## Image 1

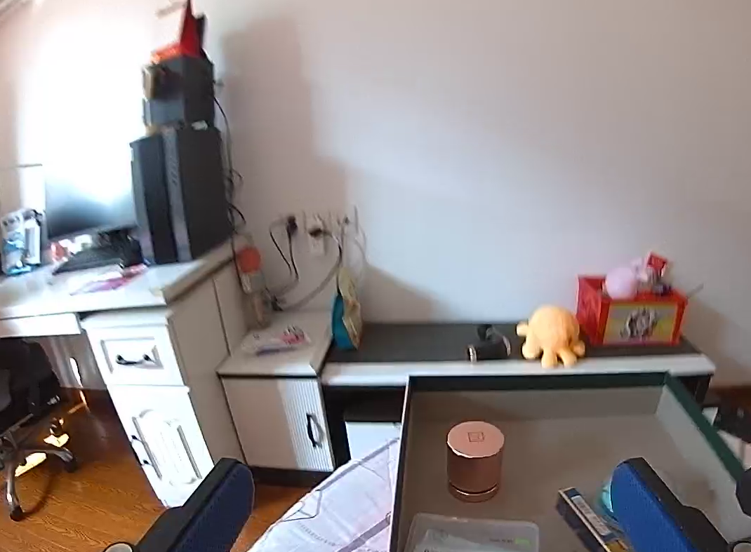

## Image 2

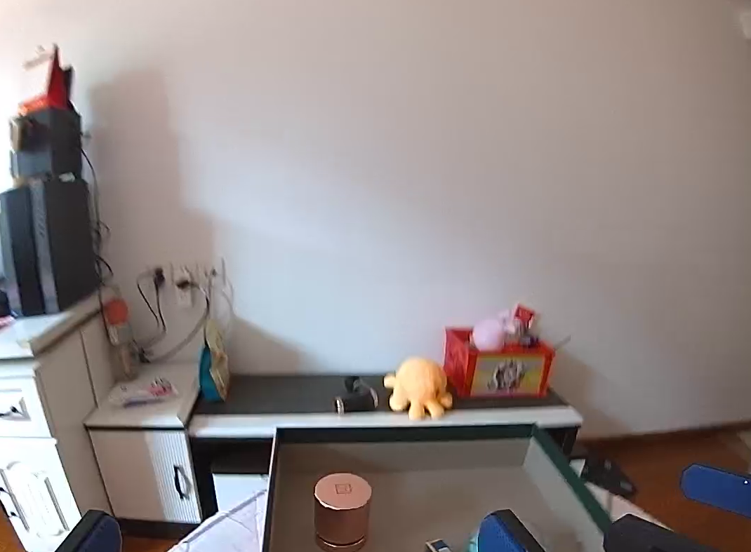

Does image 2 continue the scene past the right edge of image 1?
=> yes
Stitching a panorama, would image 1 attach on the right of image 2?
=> no
